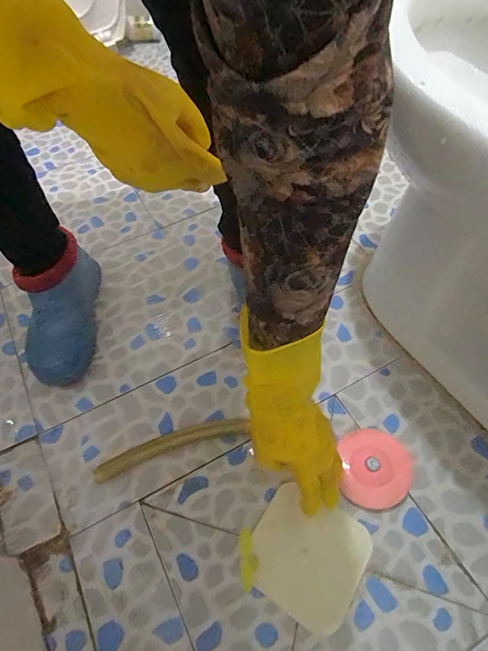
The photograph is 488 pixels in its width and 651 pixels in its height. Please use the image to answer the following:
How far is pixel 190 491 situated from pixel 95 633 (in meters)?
0.168

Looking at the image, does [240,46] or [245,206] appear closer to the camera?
[240,46]

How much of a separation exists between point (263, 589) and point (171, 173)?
0.439 m

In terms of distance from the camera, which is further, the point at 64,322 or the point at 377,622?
the point at 64,322

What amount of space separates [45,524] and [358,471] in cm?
38.8

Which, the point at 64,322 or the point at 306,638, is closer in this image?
the point at 306,638

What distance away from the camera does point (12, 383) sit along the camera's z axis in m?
0.603

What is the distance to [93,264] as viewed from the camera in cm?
69.3

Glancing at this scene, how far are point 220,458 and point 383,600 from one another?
237 millimetres

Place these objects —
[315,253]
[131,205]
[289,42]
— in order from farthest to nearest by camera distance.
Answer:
[131,205] > [315,253] > [289,42]

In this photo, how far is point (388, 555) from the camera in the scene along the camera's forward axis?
18.39 inches

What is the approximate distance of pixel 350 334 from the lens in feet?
2.088

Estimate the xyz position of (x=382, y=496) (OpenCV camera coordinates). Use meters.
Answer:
(0.168, 0.207, 0.496)

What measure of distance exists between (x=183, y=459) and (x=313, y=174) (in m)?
0.416

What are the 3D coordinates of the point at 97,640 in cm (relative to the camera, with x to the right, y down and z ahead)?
(-15.3, 32.9, 42.8)

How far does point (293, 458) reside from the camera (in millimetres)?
398

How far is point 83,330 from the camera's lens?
2.077 ft

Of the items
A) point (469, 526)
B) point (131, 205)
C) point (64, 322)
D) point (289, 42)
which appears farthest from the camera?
point (131, 205)

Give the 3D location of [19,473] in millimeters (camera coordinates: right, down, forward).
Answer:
(-291, 192, 530)

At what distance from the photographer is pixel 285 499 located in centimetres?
50.5

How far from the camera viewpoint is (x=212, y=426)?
55.2 centimetres

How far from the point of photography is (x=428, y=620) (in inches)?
16.93

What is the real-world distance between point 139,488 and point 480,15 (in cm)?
71.3
